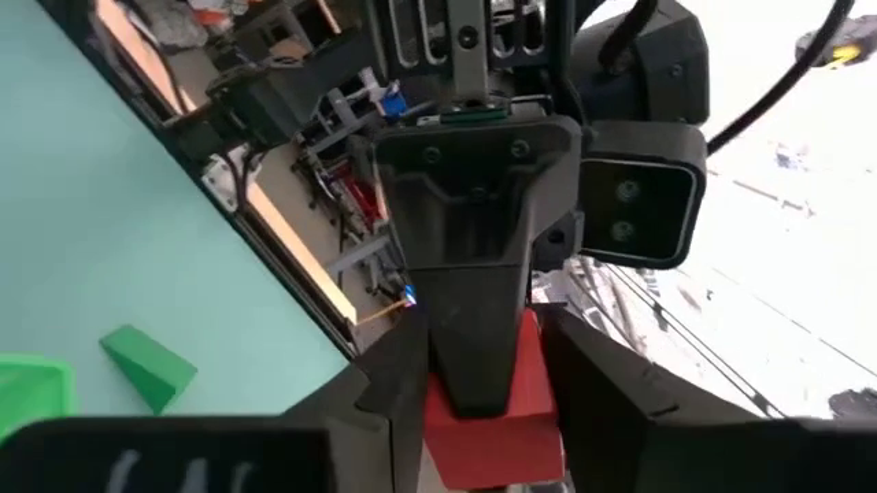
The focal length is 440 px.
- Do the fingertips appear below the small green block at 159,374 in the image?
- no
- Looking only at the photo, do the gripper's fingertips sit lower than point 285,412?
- no
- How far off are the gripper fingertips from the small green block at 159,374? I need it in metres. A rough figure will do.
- 0.27 metres
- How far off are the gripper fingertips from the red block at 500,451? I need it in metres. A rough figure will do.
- 0.03 metres
